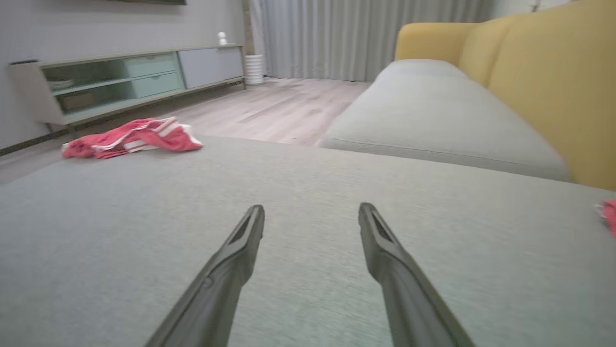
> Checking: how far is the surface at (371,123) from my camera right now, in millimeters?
Its depth is about 616 millimeters.
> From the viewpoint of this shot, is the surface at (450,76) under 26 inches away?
nope
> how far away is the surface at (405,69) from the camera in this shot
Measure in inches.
The camera is 60.9 inches from the surface at (405,69).
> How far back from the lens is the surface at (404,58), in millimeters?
Around 2433 millimeters.
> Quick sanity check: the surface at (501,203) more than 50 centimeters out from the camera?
nope
